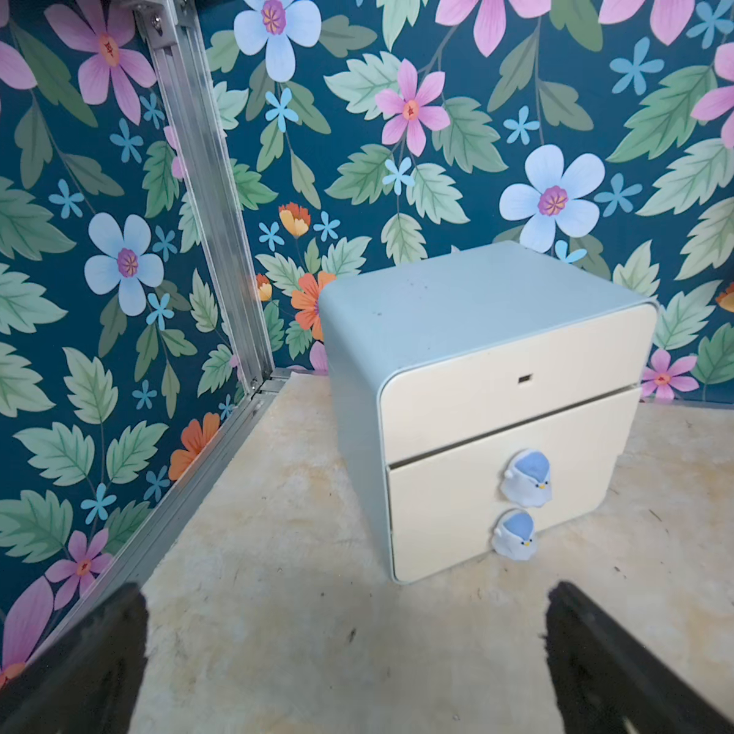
Relative to the gripper's fingertips, the storage box at (x=489, y=350) is positioned 6.7 centimeters right, 0.1 centimeters up and 12.9 centimeters forward.
